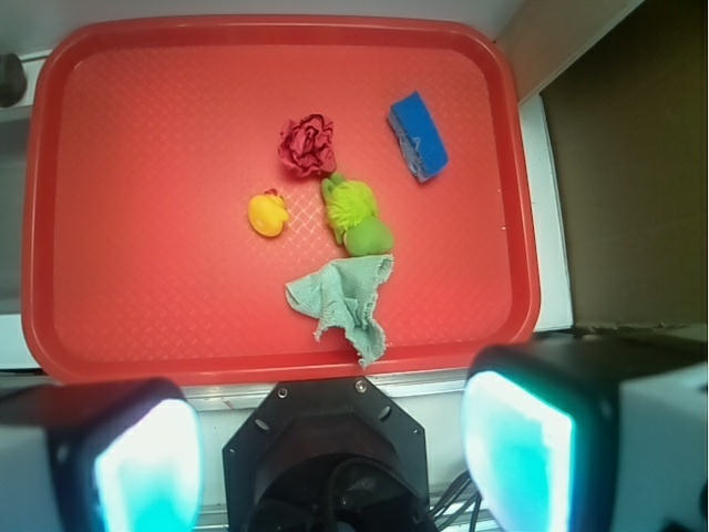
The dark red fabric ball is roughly 4.1cm across.
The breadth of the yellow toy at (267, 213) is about 3.1cm.
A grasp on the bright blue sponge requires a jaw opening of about 3.2cm.
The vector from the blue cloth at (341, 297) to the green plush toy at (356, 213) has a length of 6.4cm.
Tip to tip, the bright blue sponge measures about 7.0cm.
